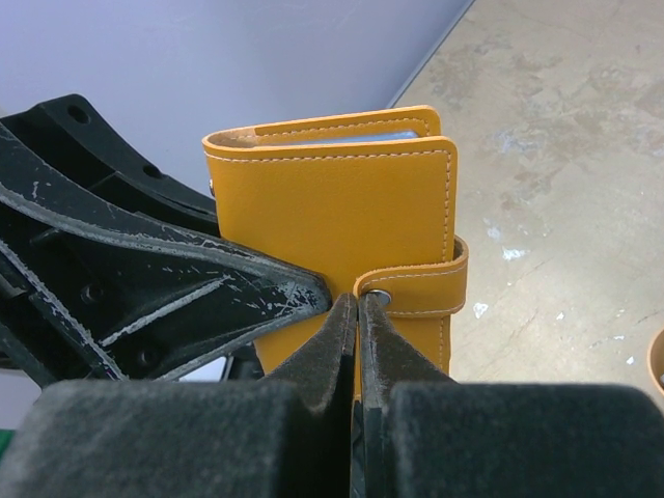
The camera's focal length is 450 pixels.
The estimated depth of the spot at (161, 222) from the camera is 15.2 centimeters.
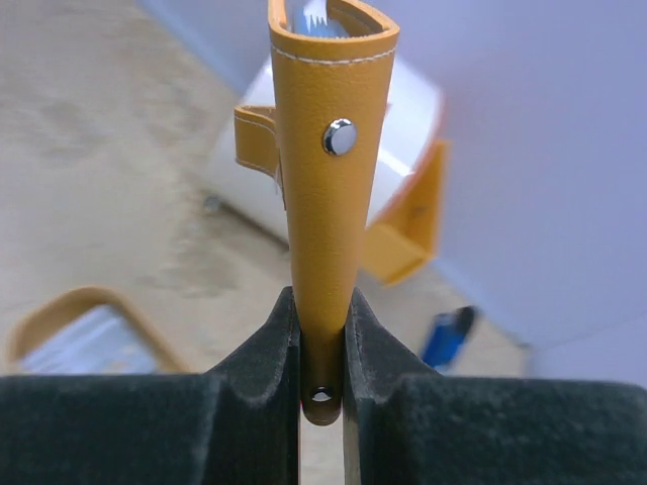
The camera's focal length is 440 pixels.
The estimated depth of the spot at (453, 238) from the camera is 72.6 centimeters.
